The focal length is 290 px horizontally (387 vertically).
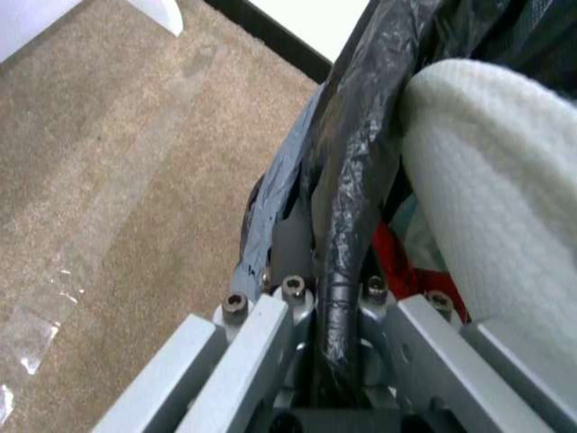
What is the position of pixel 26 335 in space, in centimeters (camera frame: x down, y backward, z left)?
(10.2, -33.2, 29.8)

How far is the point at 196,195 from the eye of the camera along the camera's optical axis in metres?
0.470

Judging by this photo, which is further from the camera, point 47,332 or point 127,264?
point 127,264

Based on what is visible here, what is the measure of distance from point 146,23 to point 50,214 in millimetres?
341

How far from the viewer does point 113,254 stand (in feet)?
1.293

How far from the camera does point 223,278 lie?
43.7 cm

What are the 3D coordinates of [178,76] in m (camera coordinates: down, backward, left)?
(-0.197, -0.549, 0.205)

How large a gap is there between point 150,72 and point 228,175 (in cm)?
20.6

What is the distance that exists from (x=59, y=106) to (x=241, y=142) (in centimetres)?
28.4

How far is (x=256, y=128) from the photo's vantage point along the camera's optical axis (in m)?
0.570

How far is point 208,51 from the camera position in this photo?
60.2cm

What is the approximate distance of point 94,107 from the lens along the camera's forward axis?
46.3 centimetres

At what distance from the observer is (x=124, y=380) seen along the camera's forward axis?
348 millimetres

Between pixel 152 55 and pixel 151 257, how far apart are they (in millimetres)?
308

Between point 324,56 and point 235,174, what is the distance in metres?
0.312

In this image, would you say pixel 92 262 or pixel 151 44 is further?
pixel 151 44

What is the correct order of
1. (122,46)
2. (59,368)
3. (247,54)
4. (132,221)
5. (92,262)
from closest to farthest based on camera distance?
(59,368), (92,262), (132,221), (122,46), (247,54)

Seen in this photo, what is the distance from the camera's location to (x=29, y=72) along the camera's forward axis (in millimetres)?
449

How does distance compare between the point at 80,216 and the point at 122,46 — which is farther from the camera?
the point at 122,46

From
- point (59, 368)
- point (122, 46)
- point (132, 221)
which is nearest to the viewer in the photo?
point (59, 368)

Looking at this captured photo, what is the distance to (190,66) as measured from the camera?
22.39 inches

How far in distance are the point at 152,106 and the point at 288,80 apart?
29.3 centimetres

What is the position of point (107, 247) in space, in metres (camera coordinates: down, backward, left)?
(0.032, -0.394, 0.244)
